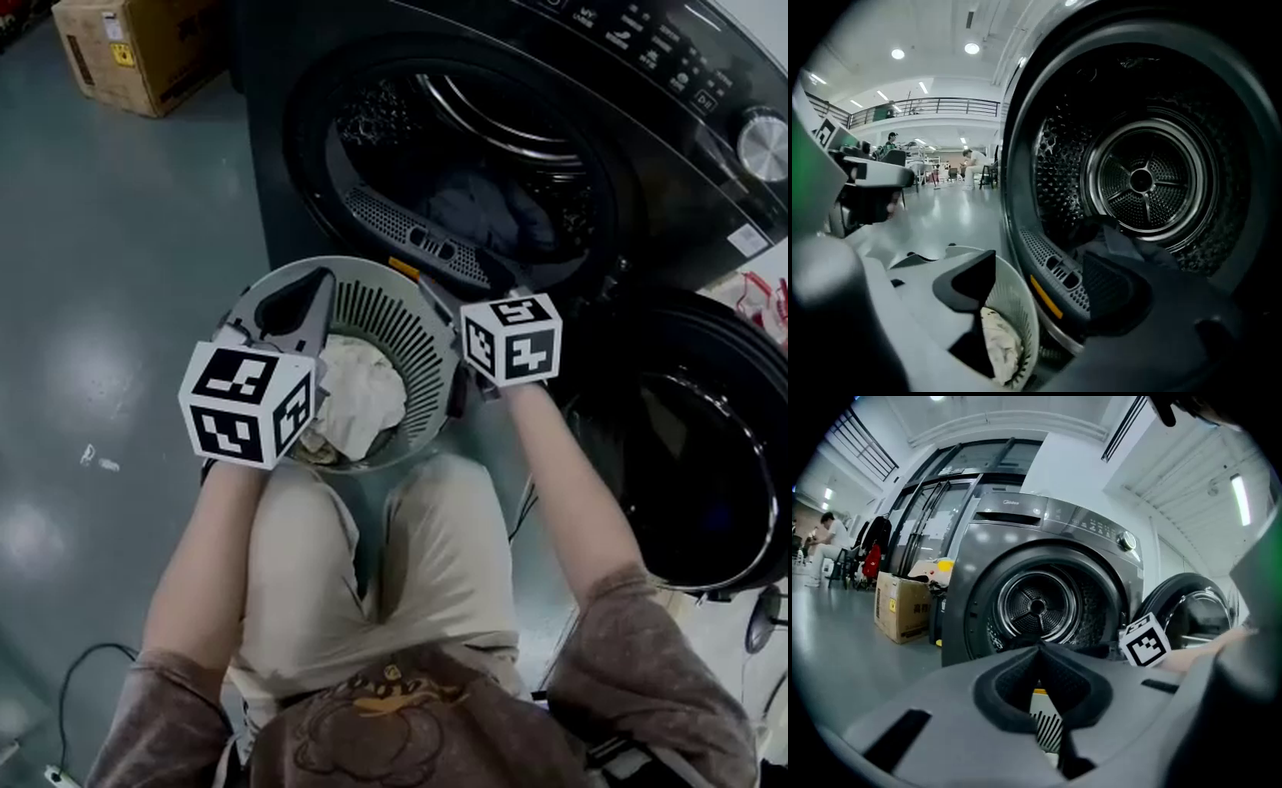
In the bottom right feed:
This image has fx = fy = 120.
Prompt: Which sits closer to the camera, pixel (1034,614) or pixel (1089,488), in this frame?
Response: pixel (1034,614)

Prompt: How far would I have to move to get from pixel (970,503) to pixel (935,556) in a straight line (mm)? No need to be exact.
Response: 1071 millimeters

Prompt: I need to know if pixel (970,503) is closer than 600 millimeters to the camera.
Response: no

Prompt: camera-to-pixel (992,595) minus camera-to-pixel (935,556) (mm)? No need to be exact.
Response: -1142 millimeters

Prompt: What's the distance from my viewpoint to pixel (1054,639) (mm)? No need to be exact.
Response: 729 millimeters

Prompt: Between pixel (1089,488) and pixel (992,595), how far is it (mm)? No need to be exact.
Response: 2096 millimeters

